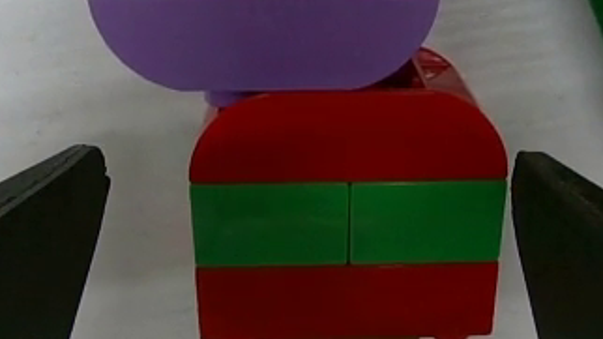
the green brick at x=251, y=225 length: 3.1 centimetres.
